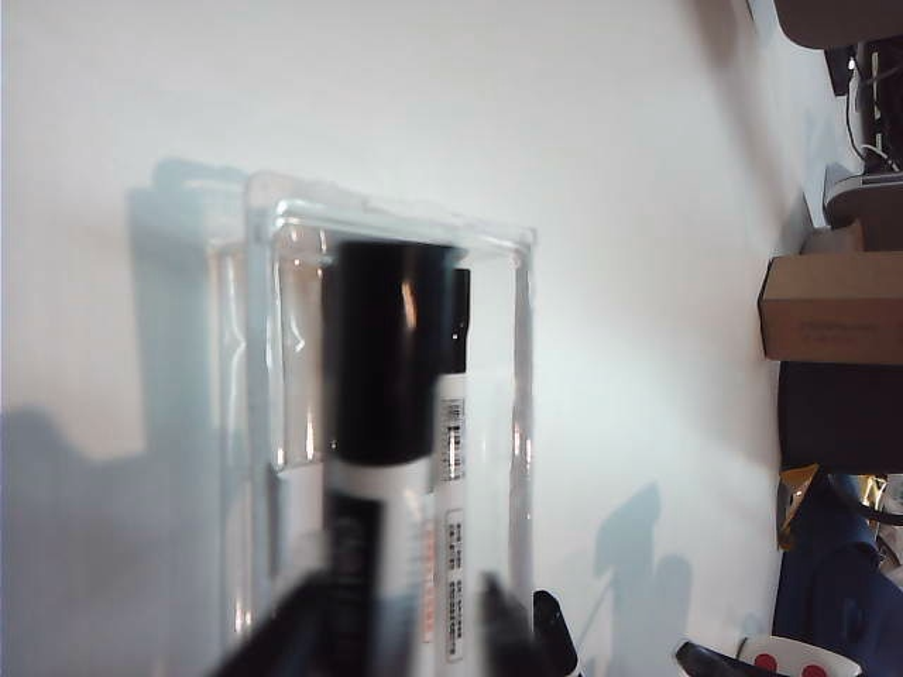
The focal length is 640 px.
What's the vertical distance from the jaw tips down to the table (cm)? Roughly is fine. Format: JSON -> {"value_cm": 7}
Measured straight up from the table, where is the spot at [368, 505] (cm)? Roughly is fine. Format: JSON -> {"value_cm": 2}
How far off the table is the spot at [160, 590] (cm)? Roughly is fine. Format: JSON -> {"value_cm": 0}
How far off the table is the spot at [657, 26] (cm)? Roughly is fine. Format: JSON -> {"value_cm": 0}
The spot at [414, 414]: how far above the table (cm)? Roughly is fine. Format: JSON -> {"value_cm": 2}
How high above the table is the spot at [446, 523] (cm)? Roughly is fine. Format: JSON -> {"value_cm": 2}
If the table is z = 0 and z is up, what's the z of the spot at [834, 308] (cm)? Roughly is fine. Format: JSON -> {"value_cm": 5}
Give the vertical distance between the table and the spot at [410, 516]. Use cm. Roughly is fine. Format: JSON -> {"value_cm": 2}
